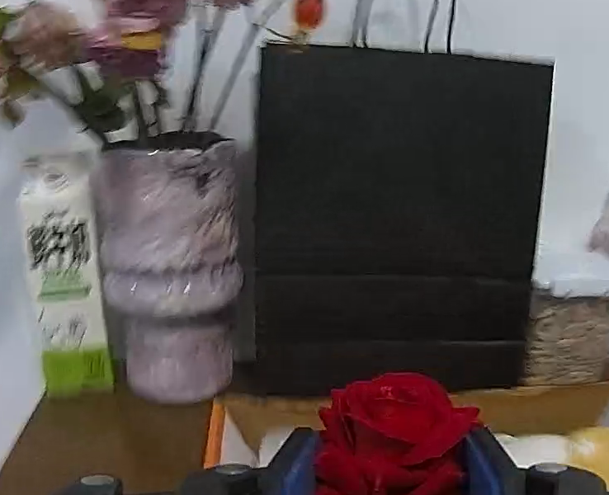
true distance point (133,490) to point (480,110) - 42.0 centimetres
camera-to-point (478,189) distance - 51.8 centimetres
point (180,305) z distance from camera - 53.1 centimetres
point (480,110) distance from lens - 50.0 centimetres
point (56,317) distance from viewpoint - 55.9 centimetres
point (606,299) depth - 55.9 centimetres
further back: point (133,490) or point (99,345) - point (99,345)
